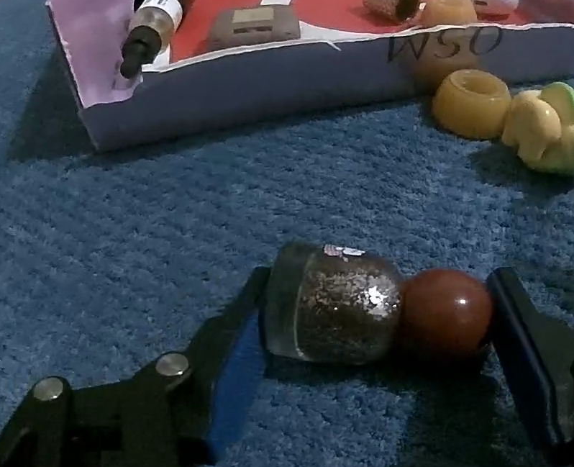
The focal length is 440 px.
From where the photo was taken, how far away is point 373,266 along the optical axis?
4.27 inches

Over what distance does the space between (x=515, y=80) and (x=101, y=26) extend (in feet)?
0.725

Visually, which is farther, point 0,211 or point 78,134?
point 78,134

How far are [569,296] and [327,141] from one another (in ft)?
0.361

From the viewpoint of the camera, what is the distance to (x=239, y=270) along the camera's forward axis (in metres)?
0.138

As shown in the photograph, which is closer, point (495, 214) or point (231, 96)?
point (495, 214)

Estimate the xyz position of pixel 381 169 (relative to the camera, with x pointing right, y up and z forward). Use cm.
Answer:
(3.6, 2.4, 16.5)

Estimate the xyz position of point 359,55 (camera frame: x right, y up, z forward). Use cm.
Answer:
(2.7, 6.9, 16.2)

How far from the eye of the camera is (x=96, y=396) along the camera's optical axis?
81 mm

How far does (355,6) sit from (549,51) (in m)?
0.142

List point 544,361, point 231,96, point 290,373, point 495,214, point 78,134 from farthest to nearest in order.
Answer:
point 78,134
point 231,96
point 495,214
point 290,373
point 544,361

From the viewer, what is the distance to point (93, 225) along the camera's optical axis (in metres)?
0.153

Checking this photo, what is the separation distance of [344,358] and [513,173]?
0.351ft

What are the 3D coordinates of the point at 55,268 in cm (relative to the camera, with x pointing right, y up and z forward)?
(-8.2, -1.5, 14.1)

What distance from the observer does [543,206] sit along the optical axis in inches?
5.74

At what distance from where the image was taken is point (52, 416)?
70 millimetres

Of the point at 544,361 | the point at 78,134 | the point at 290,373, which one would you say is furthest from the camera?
the point at 78,134

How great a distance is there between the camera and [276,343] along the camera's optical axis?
0.107m

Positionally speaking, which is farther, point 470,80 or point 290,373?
point 470,80

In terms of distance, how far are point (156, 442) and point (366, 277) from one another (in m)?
0.062

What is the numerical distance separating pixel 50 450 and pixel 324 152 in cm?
14.3

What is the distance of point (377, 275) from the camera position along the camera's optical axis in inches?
4.19

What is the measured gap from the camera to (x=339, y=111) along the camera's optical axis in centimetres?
19.0
